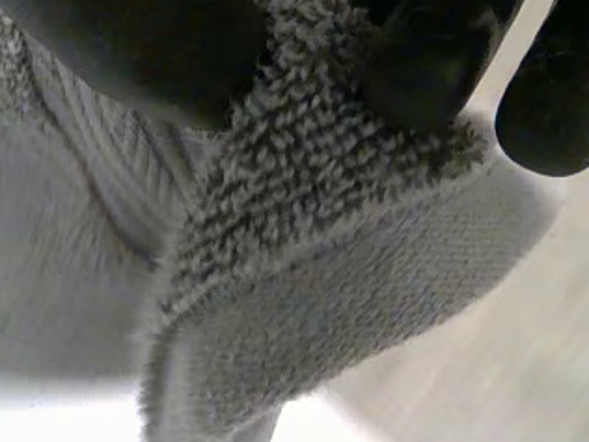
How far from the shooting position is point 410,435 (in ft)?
2.389

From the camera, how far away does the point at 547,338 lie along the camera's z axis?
2.205 ft

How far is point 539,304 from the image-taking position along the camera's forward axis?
2.210ft

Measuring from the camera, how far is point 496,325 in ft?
2.266

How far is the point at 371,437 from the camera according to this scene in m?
0.740

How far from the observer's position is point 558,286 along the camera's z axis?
667 mm

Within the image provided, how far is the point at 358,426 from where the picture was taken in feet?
2.440

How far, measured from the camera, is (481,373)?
0.698 m
